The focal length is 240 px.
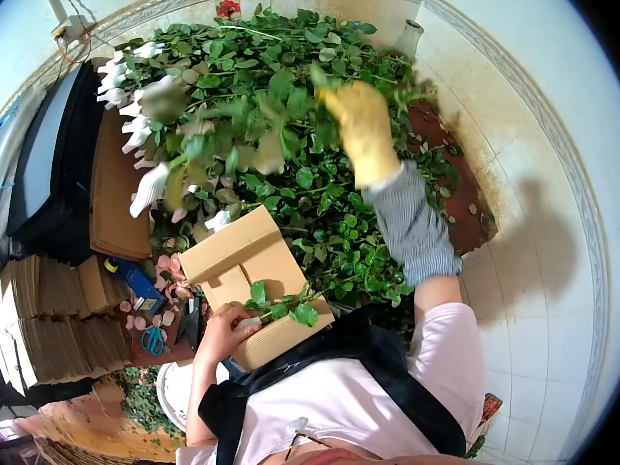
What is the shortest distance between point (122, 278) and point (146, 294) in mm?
87

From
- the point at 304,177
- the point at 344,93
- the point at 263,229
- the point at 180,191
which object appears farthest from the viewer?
the point at 304,177

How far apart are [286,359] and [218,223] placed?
14.47 inches

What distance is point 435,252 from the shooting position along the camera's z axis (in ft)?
1.132

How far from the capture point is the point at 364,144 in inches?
12.04

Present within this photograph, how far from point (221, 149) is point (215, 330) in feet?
1.016

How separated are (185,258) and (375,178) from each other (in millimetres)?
392

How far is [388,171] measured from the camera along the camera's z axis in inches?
12.66

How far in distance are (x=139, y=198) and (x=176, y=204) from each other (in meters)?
0.065

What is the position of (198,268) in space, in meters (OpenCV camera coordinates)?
(-0.220, 0.073, 0.431)

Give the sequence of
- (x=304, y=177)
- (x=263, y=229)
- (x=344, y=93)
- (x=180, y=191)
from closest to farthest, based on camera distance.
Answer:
(x=180, y=191) → (x=344, y=93) → (x=263, y=229) → (x=304, y=177)

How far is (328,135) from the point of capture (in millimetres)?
339

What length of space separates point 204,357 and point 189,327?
0.228m

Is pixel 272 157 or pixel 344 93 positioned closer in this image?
pixel 272 157

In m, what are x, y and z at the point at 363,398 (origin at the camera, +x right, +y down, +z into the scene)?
(0.060, 0.172, 0.201)

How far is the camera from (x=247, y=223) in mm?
467

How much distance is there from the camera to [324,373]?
0.259 meters

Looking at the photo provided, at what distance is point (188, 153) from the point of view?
239 mm

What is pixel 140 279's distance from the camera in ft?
1.794

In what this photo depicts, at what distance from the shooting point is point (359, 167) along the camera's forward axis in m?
0.331

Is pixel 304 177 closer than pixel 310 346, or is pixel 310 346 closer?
pixel 310 346

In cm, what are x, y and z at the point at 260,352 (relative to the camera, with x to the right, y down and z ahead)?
(-9.1, 23.5, 41.5)
